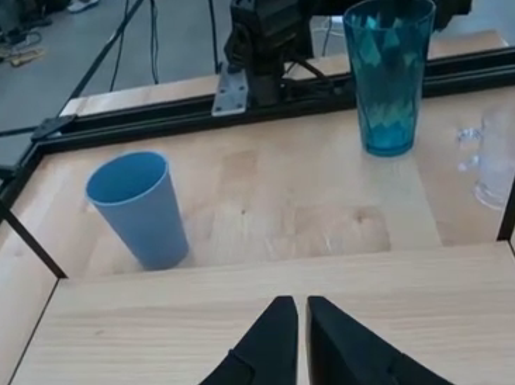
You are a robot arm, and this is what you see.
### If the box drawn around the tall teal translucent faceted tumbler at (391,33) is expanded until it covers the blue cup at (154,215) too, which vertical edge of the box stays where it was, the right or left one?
right

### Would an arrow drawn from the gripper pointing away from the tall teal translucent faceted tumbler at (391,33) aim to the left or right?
left

